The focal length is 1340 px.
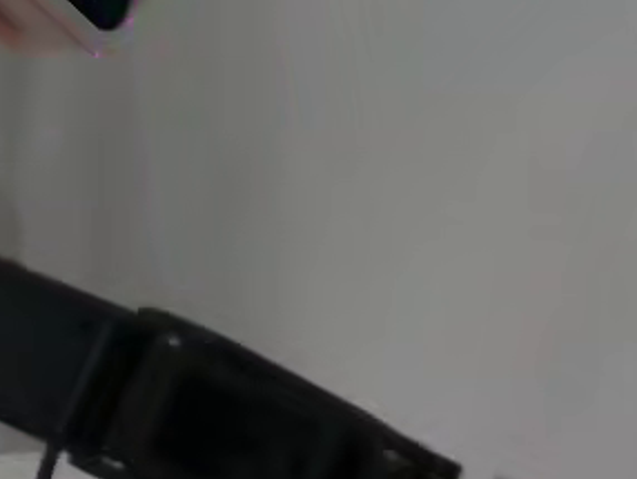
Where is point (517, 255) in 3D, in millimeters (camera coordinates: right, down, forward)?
(96, 8, 645)

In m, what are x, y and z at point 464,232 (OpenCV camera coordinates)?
(0.074, -0.003, 0.680)

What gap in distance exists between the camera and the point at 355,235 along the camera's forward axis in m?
0.758

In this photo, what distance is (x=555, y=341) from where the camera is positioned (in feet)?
2.042

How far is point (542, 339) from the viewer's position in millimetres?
630

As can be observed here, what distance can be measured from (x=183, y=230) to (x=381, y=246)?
22.2 centimetres

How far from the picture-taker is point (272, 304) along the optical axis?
827 mm

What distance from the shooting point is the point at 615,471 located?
1.937 ft

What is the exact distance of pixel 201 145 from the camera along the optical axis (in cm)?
90.2

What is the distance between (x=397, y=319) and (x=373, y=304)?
0.90 inches

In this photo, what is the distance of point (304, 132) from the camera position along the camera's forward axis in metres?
0.801

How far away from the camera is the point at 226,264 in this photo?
0.876m

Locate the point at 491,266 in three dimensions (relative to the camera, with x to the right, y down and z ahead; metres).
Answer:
(0.085, 0.013, 0.661)

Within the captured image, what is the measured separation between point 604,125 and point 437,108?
12.2 cm

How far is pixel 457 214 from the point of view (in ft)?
2.241
